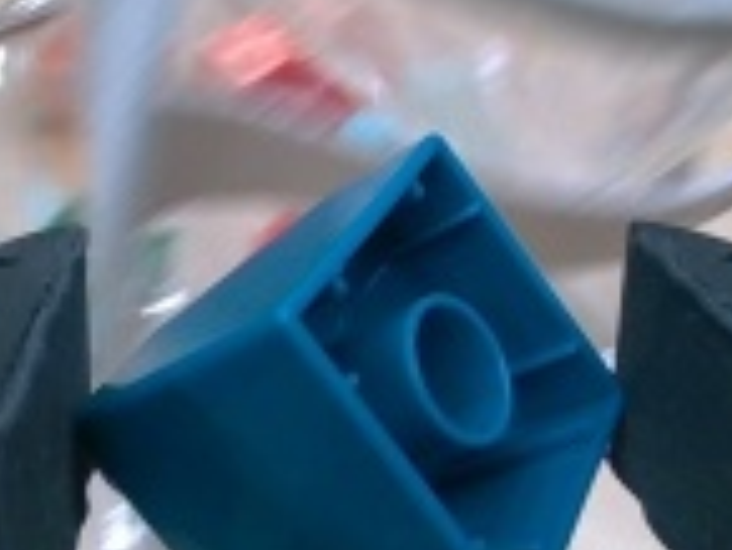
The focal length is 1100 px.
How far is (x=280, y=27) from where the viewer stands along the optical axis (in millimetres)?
395

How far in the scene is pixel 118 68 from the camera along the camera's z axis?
0.120 metres

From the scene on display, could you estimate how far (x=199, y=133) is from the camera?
135 millimetres

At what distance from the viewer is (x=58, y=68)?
0.367 m
